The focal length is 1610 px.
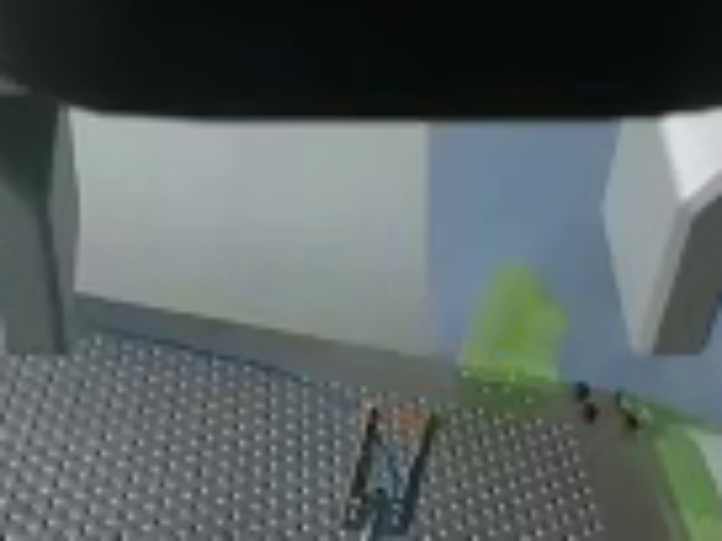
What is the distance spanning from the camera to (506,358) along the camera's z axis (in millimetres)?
1159

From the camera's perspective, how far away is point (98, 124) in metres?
1.52

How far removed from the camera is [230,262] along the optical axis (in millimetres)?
1574

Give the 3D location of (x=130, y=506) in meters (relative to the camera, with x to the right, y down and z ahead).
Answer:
(-0.128, 0.131, 0.886)

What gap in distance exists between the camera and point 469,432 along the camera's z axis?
105.7 cm

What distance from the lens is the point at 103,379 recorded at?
1.01m

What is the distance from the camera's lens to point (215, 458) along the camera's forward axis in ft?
3.13

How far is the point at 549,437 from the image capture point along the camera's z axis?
42.15 inches

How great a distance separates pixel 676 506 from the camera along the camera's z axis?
3.381 feet

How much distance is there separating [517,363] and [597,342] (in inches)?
6.97

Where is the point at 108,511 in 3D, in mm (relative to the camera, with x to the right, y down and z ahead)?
(-138, 133, 877)

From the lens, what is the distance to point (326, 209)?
61.23 inches

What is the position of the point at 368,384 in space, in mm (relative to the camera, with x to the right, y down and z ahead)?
(5, 76, 1082)
